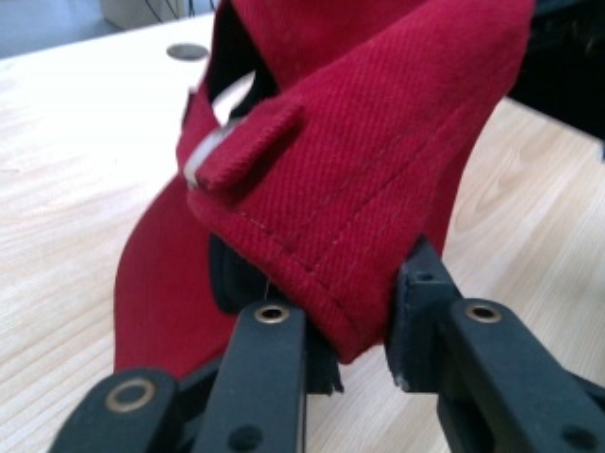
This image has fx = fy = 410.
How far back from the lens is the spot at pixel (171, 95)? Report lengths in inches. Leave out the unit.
16.6
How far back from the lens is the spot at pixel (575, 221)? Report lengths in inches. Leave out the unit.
14.0
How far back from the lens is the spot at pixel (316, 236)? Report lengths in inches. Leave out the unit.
3.1
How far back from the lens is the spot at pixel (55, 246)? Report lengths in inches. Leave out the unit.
10.9
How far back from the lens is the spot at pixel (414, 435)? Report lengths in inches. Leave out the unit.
8.5
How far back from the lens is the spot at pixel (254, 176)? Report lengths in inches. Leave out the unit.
3.2
